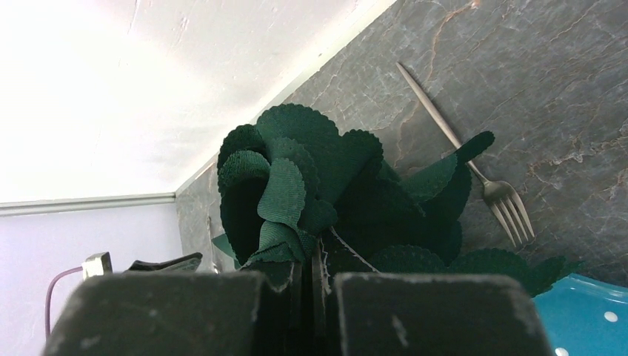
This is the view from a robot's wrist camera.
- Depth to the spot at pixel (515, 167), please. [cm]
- 27.7 cm
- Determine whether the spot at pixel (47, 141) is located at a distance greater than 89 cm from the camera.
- No
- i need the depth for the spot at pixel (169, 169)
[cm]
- 83.8 cm
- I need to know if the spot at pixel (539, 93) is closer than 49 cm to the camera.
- Yes
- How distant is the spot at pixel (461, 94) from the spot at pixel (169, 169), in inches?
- 29.3 in
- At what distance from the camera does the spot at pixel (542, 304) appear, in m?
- 0.256 m
